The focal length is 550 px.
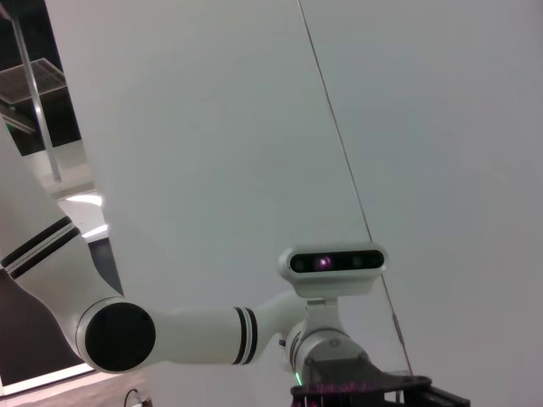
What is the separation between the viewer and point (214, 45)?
0.925 m

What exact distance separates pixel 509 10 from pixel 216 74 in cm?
48.9

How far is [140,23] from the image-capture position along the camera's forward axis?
3.071 ft

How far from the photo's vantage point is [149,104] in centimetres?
93.0

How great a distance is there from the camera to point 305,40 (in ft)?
3.004

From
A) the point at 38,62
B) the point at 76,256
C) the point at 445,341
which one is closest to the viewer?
the point at 76,256

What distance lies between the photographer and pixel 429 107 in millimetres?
899

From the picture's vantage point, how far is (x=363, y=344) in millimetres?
889

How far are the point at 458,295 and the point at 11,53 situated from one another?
356.6 centimetres

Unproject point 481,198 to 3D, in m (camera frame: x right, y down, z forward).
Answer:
(0.340, -0.007, 0.887)

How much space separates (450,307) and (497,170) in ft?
0.765

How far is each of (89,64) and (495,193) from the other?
27.85 inches

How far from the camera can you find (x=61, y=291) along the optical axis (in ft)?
1.708

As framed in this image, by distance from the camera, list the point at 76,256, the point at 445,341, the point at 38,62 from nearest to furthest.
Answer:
the point at 76,256 → the point at 445,341 → the point at 38,62

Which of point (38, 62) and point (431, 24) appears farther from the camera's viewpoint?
point (38, 62)

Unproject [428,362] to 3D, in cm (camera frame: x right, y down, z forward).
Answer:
(25.2, 25.5, 88.3)

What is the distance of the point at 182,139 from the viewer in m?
0.923

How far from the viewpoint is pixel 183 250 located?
91.0 cm

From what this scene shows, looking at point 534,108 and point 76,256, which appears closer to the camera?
point 76,256

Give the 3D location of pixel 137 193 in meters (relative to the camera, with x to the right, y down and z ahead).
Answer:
(-0.224, -0.017, 0.923)

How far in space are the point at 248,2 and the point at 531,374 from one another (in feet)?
2.483

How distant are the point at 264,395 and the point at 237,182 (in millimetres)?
349
